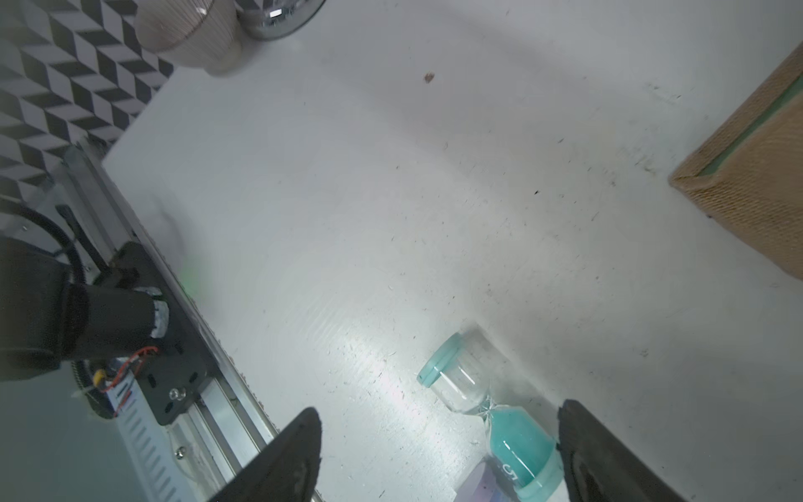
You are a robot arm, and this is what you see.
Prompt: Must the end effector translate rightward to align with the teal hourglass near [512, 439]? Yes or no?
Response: Yes.

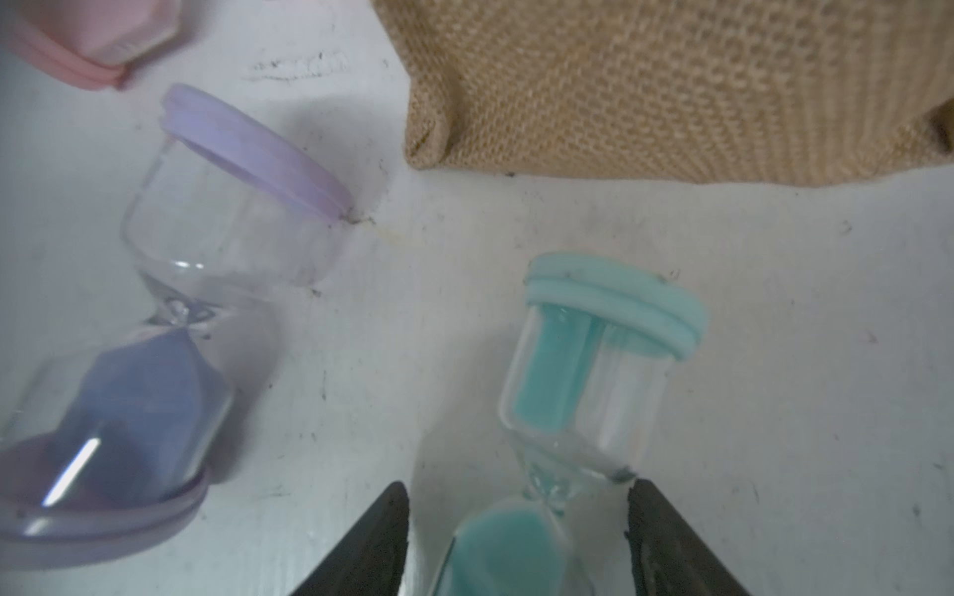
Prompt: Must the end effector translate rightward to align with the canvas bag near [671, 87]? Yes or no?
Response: Yes.

